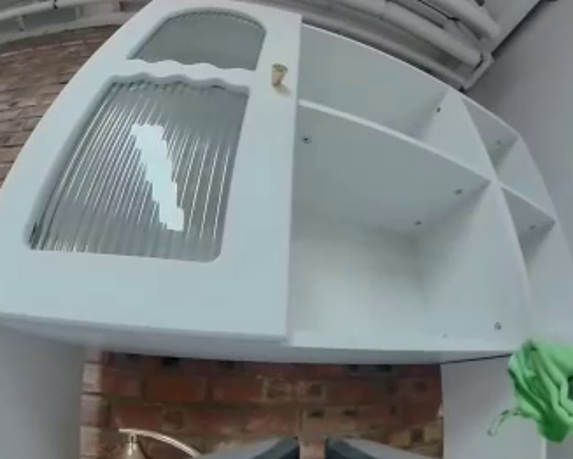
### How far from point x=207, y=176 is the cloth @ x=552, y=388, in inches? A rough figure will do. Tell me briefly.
Straight-line distance, the cloth @ x=552, y=388 to point x=207, y=176: 15 inches.

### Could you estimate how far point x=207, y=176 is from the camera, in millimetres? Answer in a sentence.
The distance from the camera to point x=207, y=176 is 268 millimetres.

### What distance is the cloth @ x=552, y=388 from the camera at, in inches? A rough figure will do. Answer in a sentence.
The cloth @ x=552, y=388 has a depth from the camera of 5 inches.

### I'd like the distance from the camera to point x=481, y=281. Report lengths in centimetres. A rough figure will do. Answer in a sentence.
The range from the camera to point x=481, y=281 is 42 centimetres.

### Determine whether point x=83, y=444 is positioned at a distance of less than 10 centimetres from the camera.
no

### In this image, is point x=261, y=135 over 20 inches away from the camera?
no

